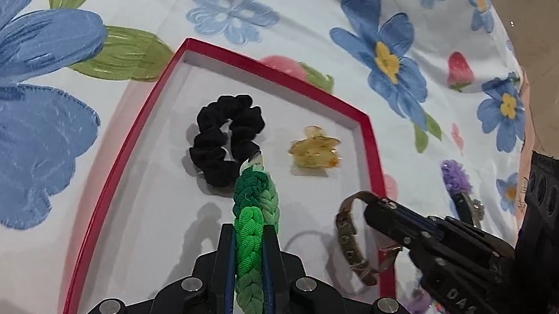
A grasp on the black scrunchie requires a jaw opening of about 0.05 meters.
